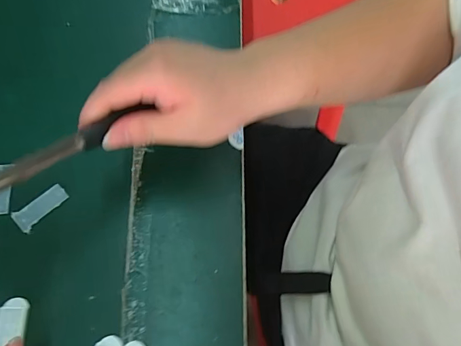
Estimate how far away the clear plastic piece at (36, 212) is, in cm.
34.2
